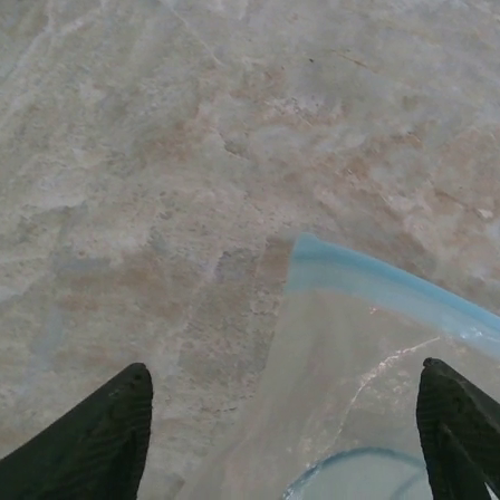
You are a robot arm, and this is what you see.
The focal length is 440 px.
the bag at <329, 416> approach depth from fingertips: 6 cm
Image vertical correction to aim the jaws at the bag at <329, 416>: Down
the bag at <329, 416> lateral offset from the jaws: Right 2 cm
